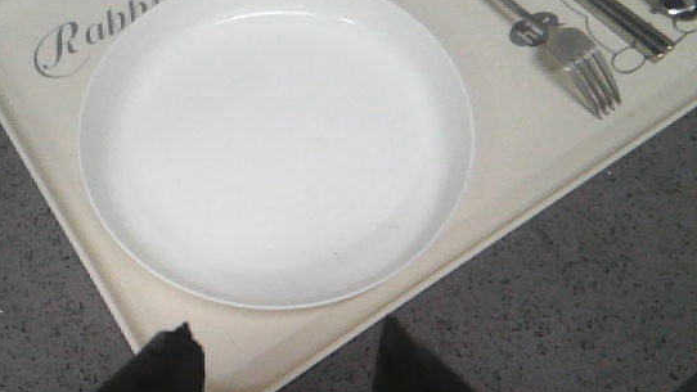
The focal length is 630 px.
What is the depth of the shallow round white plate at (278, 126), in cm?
29.7
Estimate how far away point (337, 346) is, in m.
0.27
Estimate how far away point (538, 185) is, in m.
0.30
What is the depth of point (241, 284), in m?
0.28
